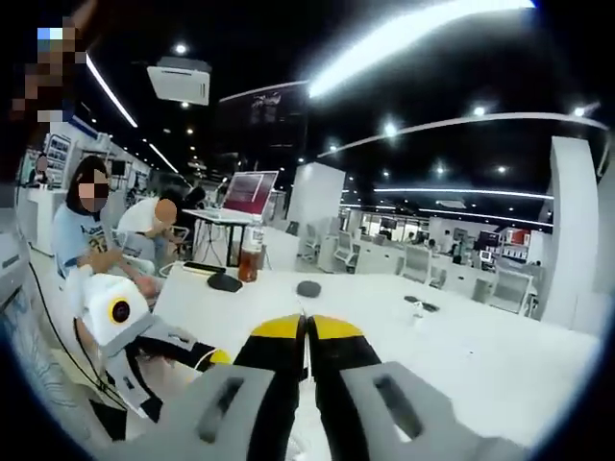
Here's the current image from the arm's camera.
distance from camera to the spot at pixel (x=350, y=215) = 5.70 m
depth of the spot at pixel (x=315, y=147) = 4.48 m
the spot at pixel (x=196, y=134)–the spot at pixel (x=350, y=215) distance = 4.71 m
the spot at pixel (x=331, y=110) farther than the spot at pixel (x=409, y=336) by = 2.57 m
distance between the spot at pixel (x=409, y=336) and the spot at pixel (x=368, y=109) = 3.18 m
